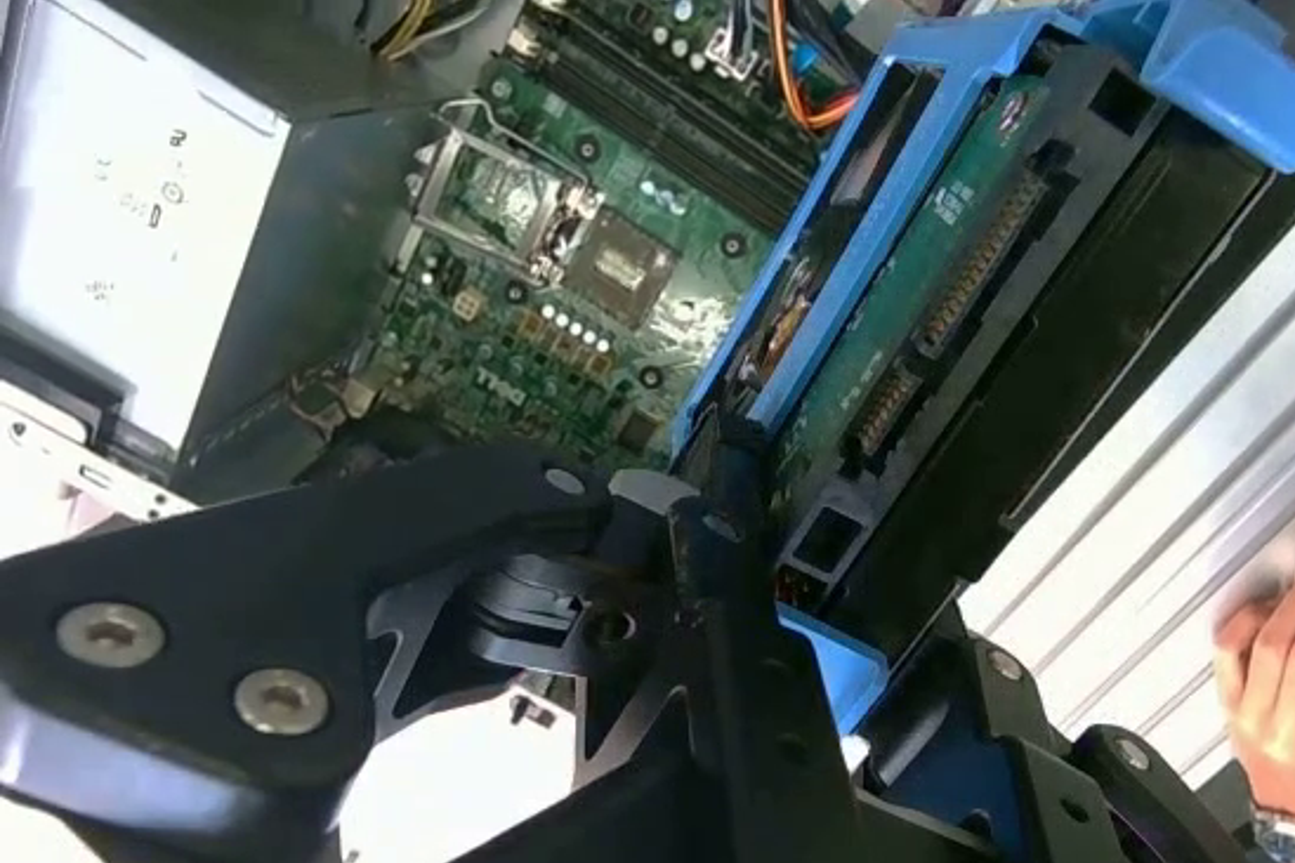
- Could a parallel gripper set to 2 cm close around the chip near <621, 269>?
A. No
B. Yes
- A. No
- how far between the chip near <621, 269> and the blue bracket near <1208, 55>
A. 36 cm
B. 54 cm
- A. 36 cm
